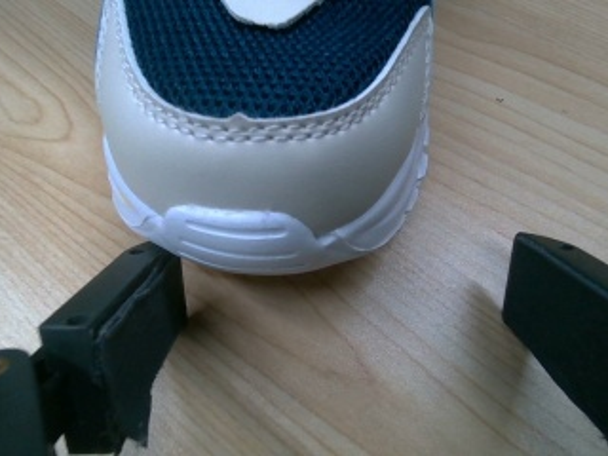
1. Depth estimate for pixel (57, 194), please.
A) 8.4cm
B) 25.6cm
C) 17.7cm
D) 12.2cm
D)
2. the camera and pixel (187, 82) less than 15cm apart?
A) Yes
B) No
A)
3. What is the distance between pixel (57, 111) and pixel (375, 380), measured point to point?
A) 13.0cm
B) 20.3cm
A)
